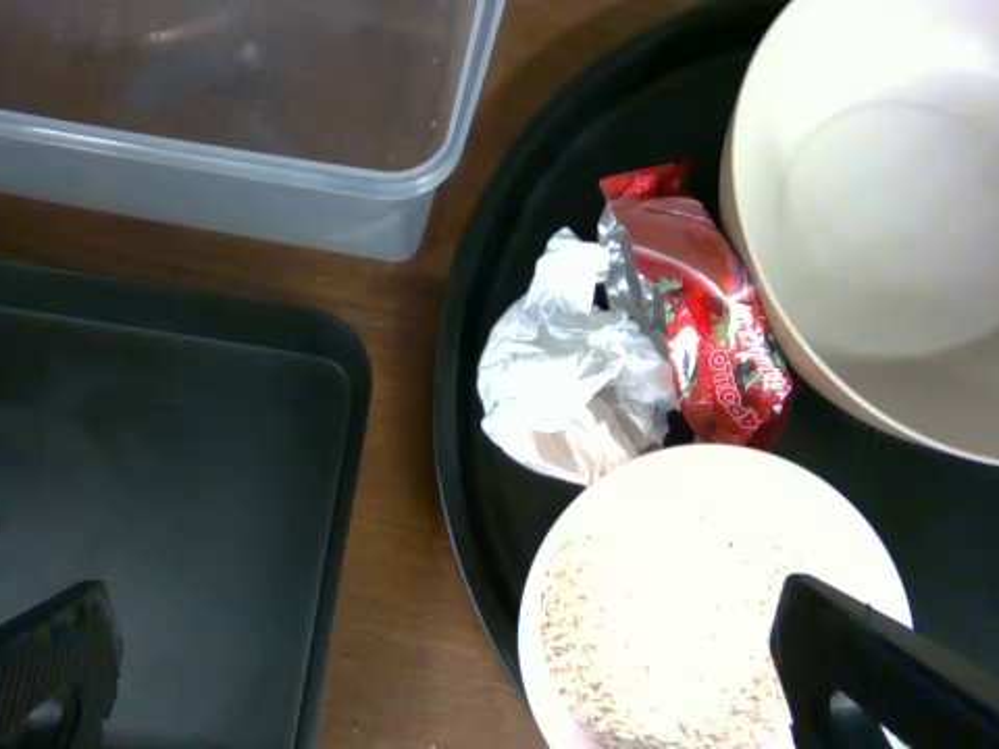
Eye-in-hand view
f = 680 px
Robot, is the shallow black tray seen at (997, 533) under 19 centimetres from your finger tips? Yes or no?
No.
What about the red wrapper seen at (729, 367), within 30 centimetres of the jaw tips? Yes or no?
Yes.
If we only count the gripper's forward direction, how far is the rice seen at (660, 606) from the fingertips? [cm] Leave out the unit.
9.4
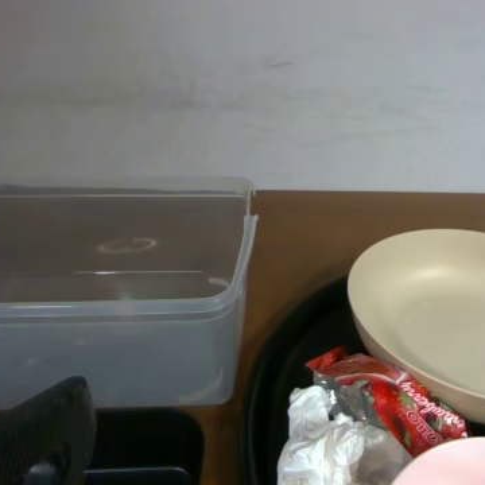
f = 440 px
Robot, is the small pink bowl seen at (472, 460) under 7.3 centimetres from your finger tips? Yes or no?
No.
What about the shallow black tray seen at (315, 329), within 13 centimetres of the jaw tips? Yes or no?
No.
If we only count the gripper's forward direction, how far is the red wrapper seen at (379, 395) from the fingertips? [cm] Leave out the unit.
11.8
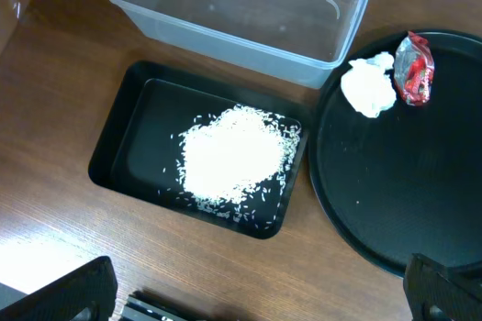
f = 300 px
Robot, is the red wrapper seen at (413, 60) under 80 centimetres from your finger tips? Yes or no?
Yes.
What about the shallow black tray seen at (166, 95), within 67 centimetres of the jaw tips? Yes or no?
Yes.
